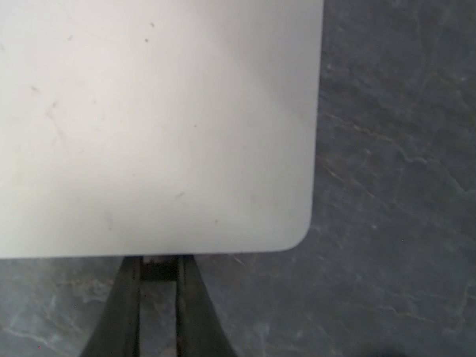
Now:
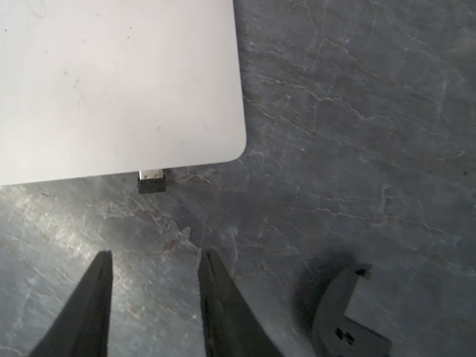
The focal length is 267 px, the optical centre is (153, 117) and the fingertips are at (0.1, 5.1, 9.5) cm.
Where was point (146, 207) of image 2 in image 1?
[146, 289]
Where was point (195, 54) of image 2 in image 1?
[249, 78]
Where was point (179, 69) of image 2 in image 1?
[222, 101]
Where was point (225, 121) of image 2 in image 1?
[284, 193]
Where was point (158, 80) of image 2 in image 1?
[187, 116]
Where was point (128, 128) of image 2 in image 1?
[132, 189]
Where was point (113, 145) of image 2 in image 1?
[106, 215]
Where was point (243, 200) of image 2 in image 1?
[283, 289]
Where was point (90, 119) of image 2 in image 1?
[71, 171]
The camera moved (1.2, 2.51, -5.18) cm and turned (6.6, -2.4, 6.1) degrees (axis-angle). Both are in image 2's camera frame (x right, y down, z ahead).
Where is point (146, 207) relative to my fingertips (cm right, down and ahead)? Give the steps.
Match in image 1: (146, 289)
Lens distortion: small
With the camera's turn undone = (146, 289) rotated by (-6.6, 2.4, -6.1) degrees = (179, 336)
Shift in y = 336 - 207 = 129 px
Pixels from centre = 336 - 117 = 219 px
Depth = (focal length · move down - pixels from centre · move ahead) / shift = (267 · 2.51 - 219 · (-5.18)) / 129 = (670.17 - (-1134.42)) / 129 = 1804.59 / 129 = 14.0 cm
Right of the camera ≈ -0.4 cm
Down from the camera ≈ 4.4 cm
Offset = (right, down, depth) - fingertips = (-0.4, 4.4, 14.0) - (0.1, 5.1, 9.5) = (-0.5, -0.7, 4.5) cm
Between the fingers? no
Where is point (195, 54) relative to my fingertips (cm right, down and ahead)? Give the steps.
Match in image 1: (249, 78)
Lens distortion: small
With the camera's turn undone = (249, 78) rotated by (-6.6, 2.4, -6.1) degrees = (257, 98)
Shift in x = 257 - 195 = 62 px
Pixels from centre = 257 - 153 = 104 px
Depth = (focal length · move right - pixels from centre · move ahead) / shift = (267 · 1.2 - 104 · (-5.18)) / 62 = (320.4 - (-538.72)) / 62 = 859.12 / 62 = 13.9 cm
Right of the camera ≈ 2.2 cm
Down from the camera ≈ -3.0 cm
Offset = (right, down, depth) - fingertips = (2.2, -3.0, 13.9) - (0.1, 5.1, 9.5) = (2.1, -8.1, 4.4) cm
Between the fingers? no
